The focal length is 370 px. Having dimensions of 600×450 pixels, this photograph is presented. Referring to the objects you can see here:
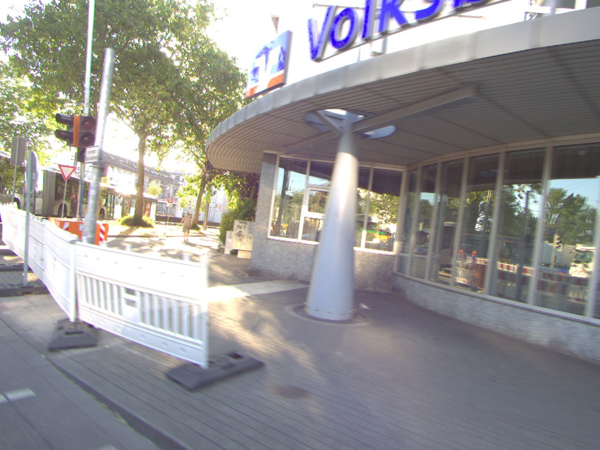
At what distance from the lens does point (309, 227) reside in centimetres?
926

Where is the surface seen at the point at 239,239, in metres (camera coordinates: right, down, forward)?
(-2.12, 0.50, 13.21)

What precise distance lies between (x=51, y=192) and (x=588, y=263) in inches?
1002

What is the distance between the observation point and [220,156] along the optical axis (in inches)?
437

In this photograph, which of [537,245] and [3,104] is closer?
[537,245]

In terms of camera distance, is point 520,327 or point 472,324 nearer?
point 520,327

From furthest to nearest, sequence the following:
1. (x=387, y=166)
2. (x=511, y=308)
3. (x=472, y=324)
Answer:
(x=387, y=166) → (x=472, y=324) → (x=511, y=308)

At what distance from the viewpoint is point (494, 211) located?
655cm

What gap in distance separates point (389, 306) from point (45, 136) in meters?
51.9

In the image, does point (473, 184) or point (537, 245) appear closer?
point (537, 245)

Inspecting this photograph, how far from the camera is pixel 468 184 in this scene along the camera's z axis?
21.9 ft

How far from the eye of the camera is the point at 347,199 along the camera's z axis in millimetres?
6018

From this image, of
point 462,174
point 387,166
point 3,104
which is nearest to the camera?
point 462,174

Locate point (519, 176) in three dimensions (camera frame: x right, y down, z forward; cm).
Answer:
(374, -79, 618)

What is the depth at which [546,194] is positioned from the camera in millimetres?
5432

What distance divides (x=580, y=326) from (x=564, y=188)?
79.2 inches

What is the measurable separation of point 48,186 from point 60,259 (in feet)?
68.2

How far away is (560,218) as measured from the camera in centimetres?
560

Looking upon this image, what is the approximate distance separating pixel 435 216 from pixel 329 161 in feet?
9.73

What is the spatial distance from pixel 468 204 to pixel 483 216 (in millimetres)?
332

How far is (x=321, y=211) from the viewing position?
30.6ft

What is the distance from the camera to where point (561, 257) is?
5473 mm

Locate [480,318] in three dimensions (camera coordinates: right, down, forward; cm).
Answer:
(308, 153, 614)
